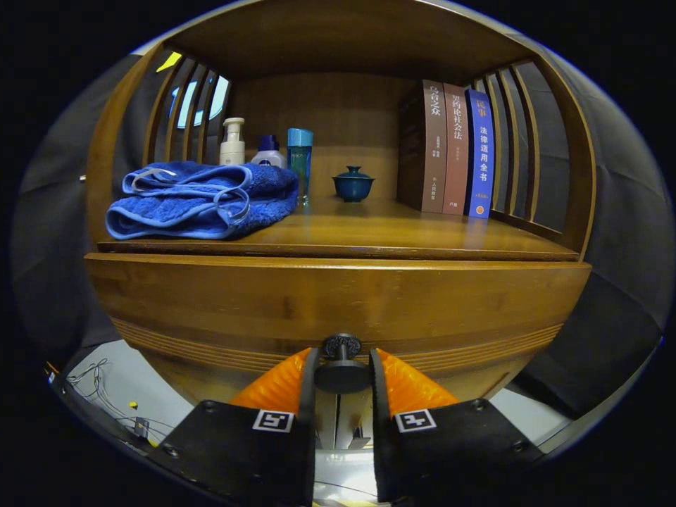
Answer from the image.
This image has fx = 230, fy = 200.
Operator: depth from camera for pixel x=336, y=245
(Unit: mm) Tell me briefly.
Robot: Looking through the camera, pixel x=336, y=245 is about 149 millimetres away.
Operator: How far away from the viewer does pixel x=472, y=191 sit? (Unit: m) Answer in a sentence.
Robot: Relative to the camera, pixel x=472, y=191 sits at a depth of 0.302 metres.
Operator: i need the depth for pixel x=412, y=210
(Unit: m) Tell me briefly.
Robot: Measured from the camera, pixel x=412, y=210 is 0.325 metres away.
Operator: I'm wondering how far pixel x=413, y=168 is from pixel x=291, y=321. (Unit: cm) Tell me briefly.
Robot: Going straight from pixel x=291, y=321 to pixel x=413, y=168 covers 33.8 centimetres.
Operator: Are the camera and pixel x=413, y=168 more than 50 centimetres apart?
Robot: no
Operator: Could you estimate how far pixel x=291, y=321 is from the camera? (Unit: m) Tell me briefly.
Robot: Pixel x=291, y=321 lies at roughly 0.143 metres from the camera.
